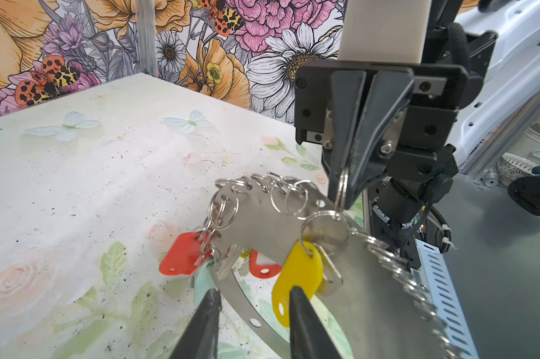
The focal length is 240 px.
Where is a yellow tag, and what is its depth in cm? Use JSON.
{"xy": [302, 272], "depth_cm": 11.3}
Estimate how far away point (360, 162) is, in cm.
10.7
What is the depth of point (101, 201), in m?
0.349
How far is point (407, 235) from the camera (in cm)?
39.4
